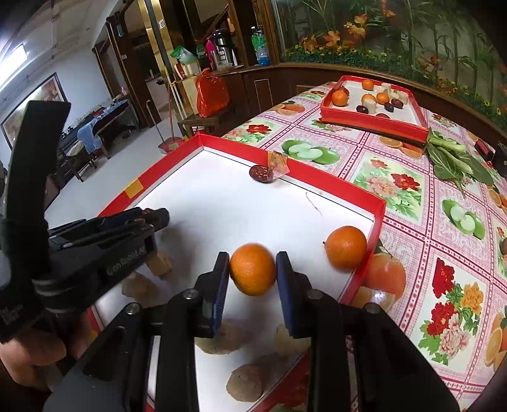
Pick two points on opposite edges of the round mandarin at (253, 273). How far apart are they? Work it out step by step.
True size ≈ 3.1 cm
Opposite edges: (252, 242), (254, 296)
Size in pixels = sqrt((254 - 252)^2 + (296 - 242)^2) = 54 px
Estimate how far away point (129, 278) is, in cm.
14.3
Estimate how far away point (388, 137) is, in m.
0.25
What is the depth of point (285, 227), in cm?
17.6
